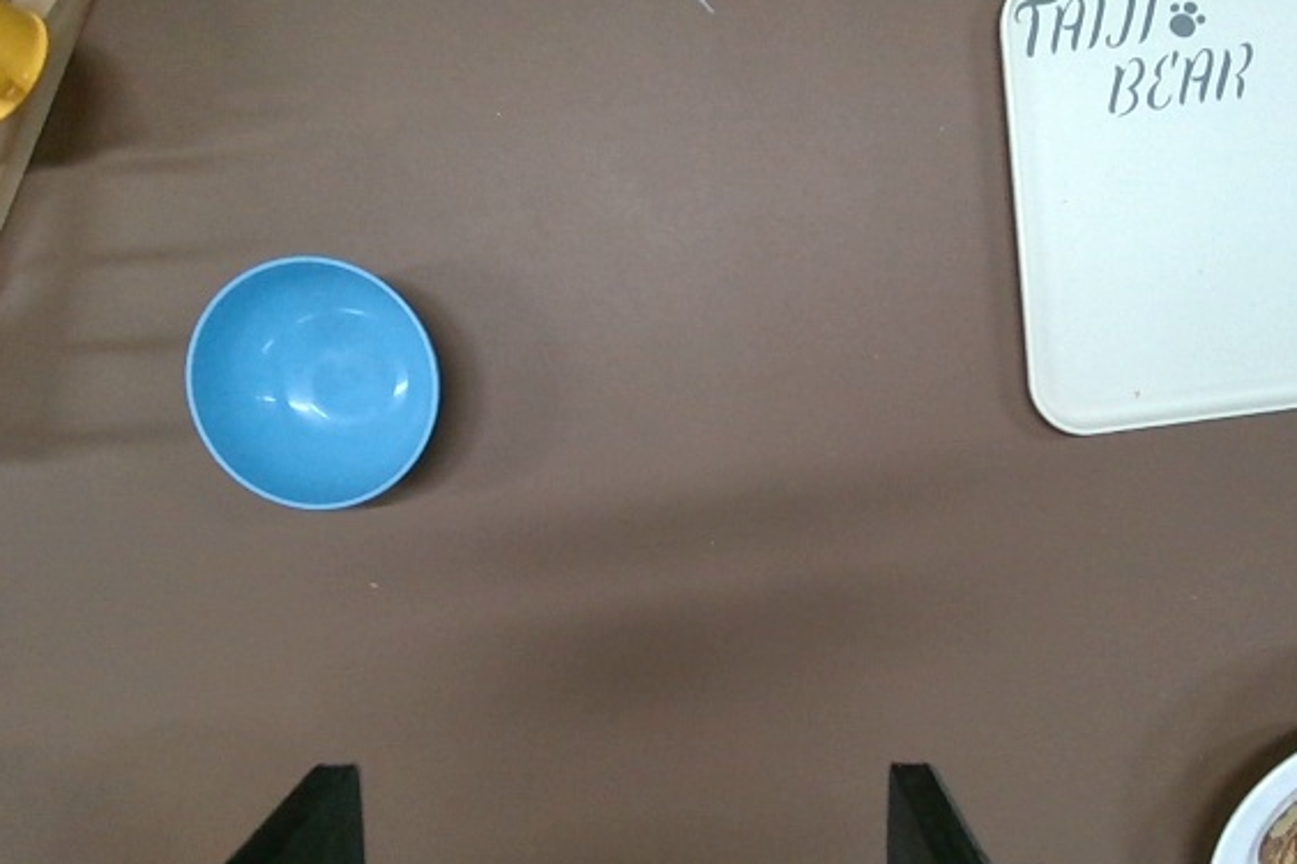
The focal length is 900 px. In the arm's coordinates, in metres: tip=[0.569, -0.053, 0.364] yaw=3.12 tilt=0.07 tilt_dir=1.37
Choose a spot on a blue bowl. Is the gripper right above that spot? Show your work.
Blue bowl: pixel (312, 365)
Where the gripper would land: (675, 453)
Gap right in the image ≈ -0.207 m
Gap up in the image ≈ 0.058 m
Image right, in the arm's axes = (cos(yaw), sin(yaw)) = (cos(3.12), sin(3.12)) = (-1.000, 0.022)
Image up, in the arm's axes = (-sin(yaw), cos(yaw)) = (-0.022, -1.000)
Move = gap right * image right + gap up * image up = -0.207 * (-1.000, 0.022) + 0.058 * (-0.022, -1.000) = (0.206, -0.063) m
New position = tip + move = (0.569, -0.053) + (0.206, -0.063) = (0.775, -0.116) m
Distance to move = sqrt(0.206^2 + (-0.063)^2) = 0.215 m
Lined up (within 0.02 m)? 0.215 >= 0.02, so no
